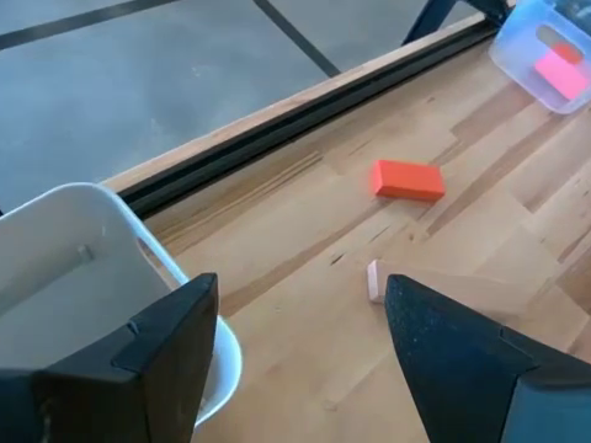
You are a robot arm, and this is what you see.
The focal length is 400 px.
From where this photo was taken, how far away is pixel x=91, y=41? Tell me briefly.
Close to 147.2 cm.

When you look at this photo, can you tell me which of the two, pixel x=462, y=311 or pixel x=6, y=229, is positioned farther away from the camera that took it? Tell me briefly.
My answer is pixel x=6, y=229.

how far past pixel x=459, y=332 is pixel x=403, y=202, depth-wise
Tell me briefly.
About 28.5 cm.

